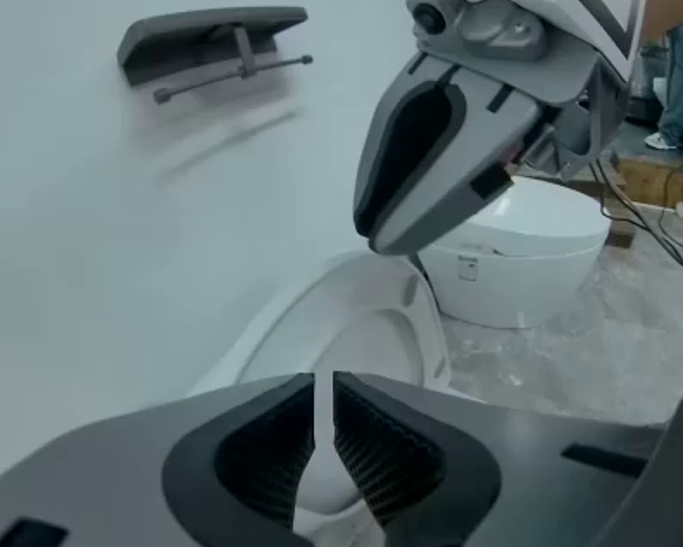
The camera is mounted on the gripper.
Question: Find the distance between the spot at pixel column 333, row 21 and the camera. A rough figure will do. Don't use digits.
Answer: Forty-six centimetres

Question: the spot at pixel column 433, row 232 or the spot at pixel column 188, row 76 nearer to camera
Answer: The spot at pixel column 433, row 232

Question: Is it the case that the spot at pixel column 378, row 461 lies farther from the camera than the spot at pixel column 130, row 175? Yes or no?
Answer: No

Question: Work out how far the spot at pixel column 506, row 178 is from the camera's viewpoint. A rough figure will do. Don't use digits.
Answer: Ten centimetres

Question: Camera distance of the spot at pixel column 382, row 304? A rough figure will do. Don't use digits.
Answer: Twenty-seven centimetres

